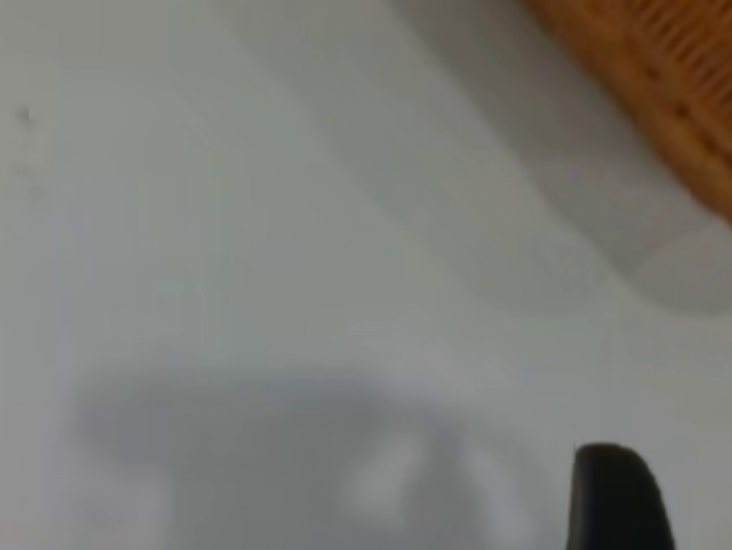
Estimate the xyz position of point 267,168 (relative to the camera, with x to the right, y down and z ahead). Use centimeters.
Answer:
(-3.3, -3.6, 37.0)

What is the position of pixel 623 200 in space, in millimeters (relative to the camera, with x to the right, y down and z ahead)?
(89, -26, 377)

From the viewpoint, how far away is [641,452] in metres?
0.365

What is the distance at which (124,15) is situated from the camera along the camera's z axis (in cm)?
37.5

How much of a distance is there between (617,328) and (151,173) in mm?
164

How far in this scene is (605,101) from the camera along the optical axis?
381 millimetres

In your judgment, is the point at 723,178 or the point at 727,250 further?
the point at 727,250

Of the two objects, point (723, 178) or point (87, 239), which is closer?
point (723, 178)

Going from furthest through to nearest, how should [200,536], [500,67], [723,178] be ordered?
[500,67]
[200,536]
[723,178]

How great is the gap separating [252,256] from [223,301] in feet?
0.058

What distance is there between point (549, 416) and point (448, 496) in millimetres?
43

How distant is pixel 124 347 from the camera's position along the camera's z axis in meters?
0.358

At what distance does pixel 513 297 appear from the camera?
1.211 feet

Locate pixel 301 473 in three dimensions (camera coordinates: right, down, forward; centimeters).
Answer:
(-2.1, 6.4, 35.6)

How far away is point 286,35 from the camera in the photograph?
37.8cm

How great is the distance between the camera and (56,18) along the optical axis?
37.3 cm

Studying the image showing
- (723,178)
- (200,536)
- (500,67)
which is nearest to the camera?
(723,178)

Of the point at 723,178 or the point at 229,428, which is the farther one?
the point at 229,428

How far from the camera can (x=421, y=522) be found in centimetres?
35.6

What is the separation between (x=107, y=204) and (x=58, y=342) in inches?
1.86

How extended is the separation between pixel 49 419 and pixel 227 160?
0.101 meters

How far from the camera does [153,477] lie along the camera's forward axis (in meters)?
0.352

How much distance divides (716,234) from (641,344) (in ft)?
0.156
